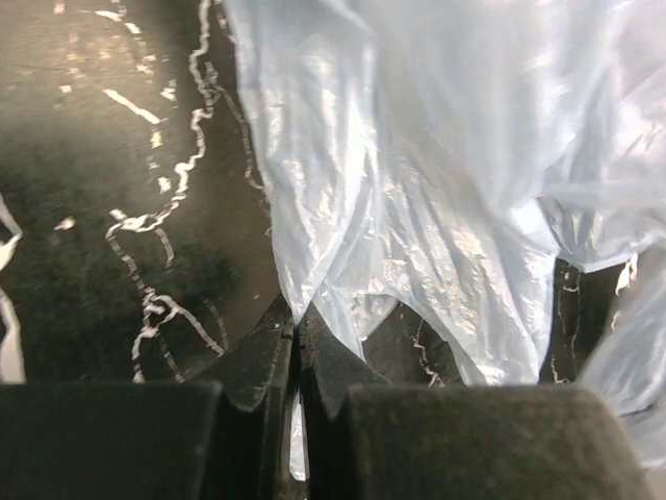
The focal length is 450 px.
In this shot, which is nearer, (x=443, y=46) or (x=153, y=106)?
(x=153, y=106)

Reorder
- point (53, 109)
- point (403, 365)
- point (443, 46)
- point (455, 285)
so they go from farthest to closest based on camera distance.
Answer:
point (403, 365), point (455, 285), point (443, 46), point (53, 109)

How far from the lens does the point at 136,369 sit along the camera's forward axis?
15.2 centimetres

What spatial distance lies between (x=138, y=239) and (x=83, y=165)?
2.8 centimetres

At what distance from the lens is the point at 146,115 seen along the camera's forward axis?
0.451 ft

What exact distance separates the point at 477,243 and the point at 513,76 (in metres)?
0.07

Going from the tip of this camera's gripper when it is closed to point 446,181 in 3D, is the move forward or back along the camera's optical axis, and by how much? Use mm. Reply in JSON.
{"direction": "forward", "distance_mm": 36}

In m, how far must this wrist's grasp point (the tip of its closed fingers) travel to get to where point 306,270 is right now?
0.01

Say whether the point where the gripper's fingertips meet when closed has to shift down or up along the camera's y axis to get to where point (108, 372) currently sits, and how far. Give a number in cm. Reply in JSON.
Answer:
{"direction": "down", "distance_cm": 2.3}

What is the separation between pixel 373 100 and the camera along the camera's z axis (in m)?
0.17

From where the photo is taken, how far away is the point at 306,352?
9.9 centimetres

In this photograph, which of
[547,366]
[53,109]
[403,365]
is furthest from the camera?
[547,366]

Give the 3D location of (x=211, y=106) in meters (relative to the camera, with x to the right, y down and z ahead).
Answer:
(-0.041, -0.048, 0.148)

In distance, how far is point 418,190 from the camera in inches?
7.20

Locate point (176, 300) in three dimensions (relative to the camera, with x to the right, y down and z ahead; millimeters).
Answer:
(-55, 18, 155)

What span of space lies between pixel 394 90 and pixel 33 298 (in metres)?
0.14

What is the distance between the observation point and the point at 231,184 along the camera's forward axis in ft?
0.52

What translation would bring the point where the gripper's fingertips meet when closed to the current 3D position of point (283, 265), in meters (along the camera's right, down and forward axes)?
(-0.004, -0.014, 0.004)

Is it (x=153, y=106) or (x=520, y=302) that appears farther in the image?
(x=520, y=302)

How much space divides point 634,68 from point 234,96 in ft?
0.57

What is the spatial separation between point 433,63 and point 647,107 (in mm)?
110

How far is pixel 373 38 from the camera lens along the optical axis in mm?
163

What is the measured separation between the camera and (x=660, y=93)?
0.21 m

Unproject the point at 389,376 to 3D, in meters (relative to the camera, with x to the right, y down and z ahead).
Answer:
(0.027, 0.062, 0.221)

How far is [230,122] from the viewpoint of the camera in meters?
0.15
